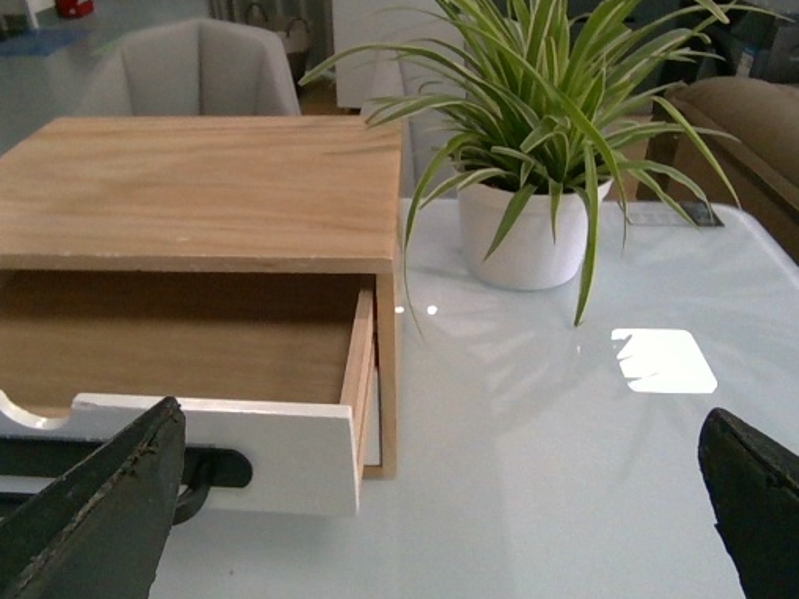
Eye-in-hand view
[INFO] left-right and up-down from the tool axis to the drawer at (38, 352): 260 mm left and 194 mm down
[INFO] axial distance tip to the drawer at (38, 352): 283 mm
